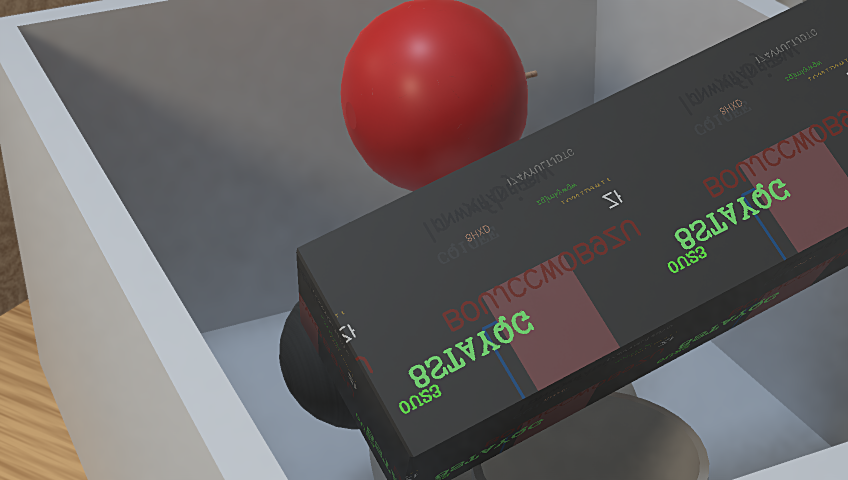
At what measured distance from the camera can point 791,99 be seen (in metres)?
0.467

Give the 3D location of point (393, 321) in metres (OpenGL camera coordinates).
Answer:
(-0.009, -0.023, -0.433)

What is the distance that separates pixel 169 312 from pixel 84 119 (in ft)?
0.816

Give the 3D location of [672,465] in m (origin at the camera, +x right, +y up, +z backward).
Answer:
(0.084, -0.077, -0.512)

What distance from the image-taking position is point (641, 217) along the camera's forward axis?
45.0cm

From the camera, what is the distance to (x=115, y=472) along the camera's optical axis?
1.767 ft

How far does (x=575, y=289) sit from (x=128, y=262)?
0.432 ft

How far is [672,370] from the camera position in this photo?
682 millimetres

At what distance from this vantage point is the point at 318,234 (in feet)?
2.367

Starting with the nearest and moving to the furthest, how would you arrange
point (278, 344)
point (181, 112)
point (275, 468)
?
point (275, 468)
point (181, 112)
point (278, 344)

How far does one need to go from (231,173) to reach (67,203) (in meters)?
0.194

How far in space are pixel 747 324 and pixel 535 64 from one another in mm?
164

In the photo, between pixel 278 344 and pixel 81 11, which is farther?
pixel 278 344

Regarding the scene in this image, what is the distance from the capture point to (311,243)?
1.446 ft

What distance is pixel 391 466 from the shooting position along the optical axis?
460mm

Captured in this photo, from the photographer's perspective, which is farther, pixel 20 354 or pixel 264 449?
pixel 20 354

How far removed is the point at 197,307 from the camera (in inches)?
28.01

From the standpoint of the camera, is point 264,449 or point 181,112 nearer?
point 264,449

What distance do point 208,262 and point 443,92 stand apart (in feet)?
0.610

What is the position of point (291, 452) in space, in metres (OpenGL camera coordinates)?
(-0.056, -0.090, -0.636)

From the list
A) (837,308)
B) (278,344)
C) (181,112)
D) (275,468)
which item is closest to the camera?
(275,468)

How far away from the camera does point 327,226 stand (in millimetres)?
722

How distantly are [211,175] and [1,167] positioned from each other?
0.320 metres
